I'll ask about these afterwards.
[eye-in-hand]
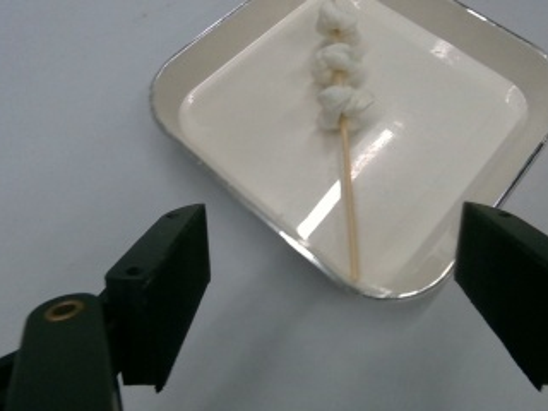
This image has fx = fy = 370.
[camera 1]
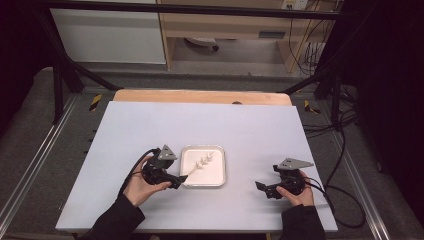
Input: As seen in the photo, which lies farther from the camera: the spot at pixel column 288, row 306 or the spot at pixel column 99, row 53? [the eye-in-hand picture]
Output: spot at pixel column 99, row 53
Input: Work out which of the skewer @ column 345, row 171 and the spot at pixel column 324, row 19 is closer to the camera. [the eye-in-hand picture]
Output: skewer @ column 345, row 171
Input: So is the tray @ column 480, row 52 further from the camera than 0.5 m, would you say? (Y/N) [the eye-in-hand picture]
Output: N
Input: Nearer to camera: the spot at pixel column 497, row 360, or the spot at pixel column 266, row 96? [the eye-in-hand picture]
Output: spot at pixel column 497, row 360
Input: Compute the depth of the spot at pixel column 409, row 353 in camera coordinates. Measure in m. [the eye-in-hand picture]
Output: 0.138
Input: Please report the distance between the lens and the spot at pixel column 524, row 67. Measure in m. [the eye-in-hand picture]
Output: 0.176
